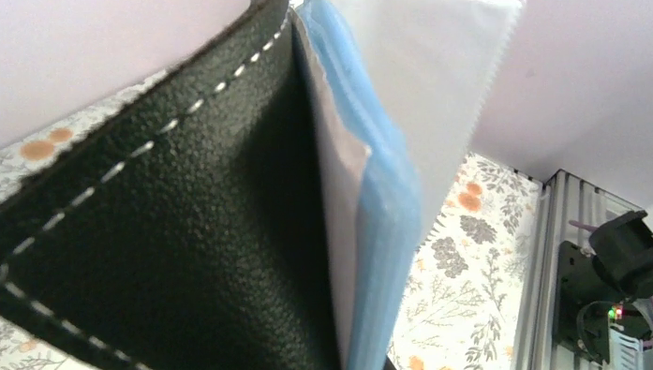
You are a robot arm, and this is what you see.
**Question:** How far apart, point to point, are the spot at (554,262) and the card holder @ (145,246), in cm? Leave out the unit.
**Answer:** 70.7

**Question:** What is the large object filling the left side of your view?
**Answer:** It's a black leather item with stitched edges, like a wallet or card holder.

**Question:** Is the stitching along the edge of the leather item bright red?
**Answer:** No, the stitching is white.

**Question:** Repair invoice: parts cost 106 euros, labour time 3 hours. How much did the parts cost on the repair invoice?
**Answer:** 106 euros

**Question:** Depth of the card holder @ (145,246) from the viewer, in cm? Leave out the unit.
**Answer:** 5.0

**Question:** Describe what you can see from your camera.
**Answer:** A black stitched leather item with pale blue and white layers beside it is held close to the camera above a floral-patterned surface, with a metal rail and some dark equipment at the right.

